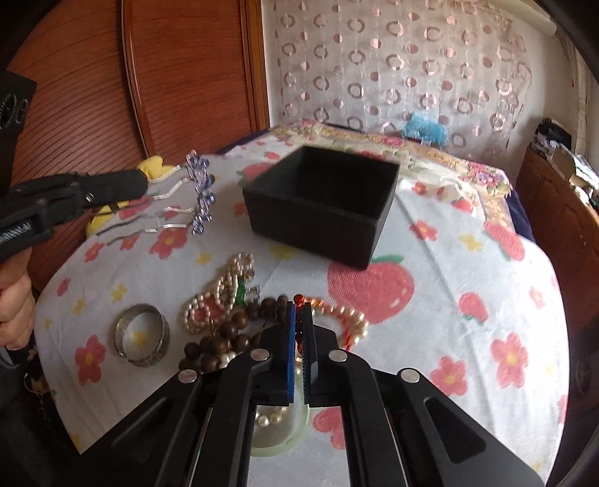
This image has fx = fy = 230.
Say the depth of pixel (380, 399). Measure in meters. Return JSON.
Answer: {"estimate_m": 0.054}
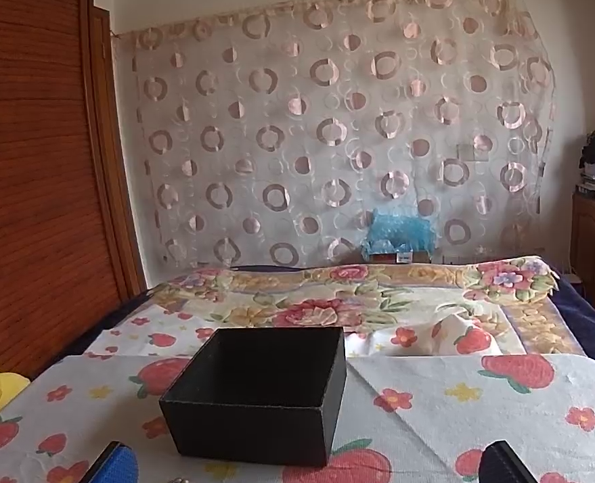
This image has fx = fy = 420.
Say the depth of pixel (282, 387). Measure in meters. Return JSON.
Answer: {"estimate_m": 0.378}
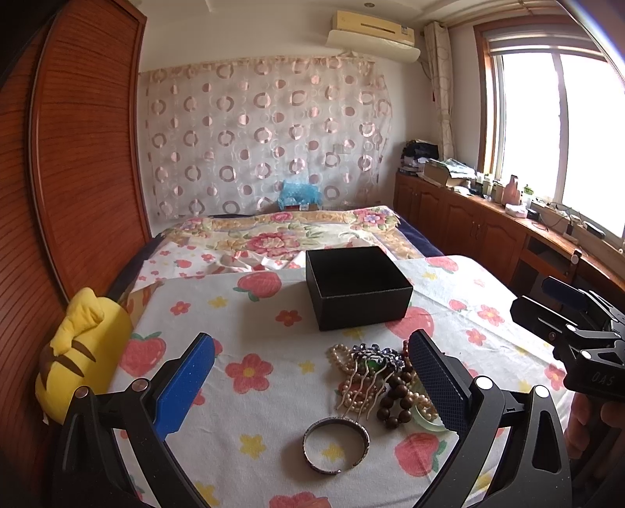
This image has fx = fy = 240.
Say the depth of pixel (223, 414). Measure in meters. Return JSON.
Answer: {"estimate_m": 0.199}
